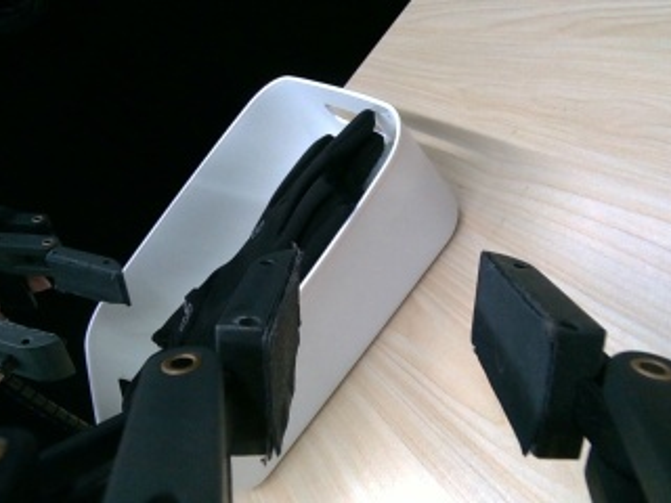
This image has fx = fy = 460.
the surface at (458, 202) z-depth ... 32.5 cm
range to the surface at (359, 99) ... 28.3 cm
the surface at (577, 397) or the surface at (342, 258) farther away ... the surface at (342, 258)
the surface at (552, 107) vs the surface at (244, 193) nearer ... the surface at (552, 107)
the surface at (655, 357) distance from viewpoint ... 6.8 cm
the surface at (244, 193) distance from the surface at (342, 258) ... 19.8 cm
